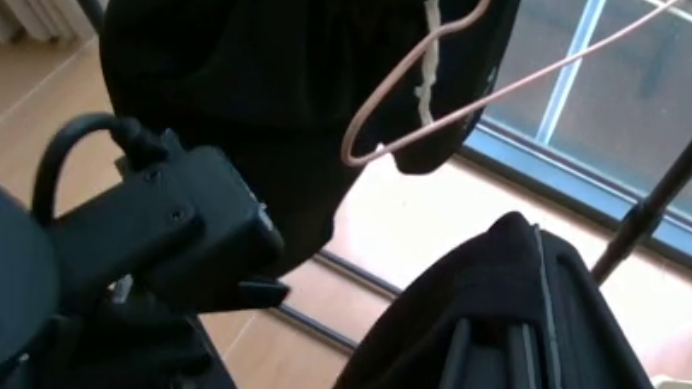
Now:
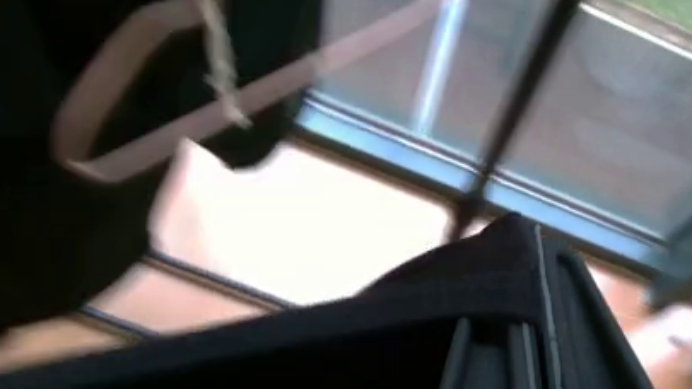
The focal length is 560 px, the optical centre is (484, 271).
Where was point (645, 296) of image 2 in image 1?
out of view
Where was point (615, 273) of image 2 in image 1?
out of view
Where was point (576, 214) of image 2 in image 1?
out of view
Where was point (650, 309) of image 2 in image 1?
out of view
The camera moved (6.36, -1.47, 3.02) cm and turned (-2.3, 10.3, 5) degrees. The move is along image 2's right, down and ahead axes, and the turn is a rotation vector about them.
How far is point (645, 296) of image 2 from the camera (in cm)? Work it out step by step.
Match in image 1: out of view, so can't triangulate
Depth by eye ≈ 151.6 cm
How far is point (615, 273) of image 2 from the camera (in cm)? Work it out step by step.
Match in image 1: out of view, so can't triangulate
Depth by eye ≈ 151.8 cm
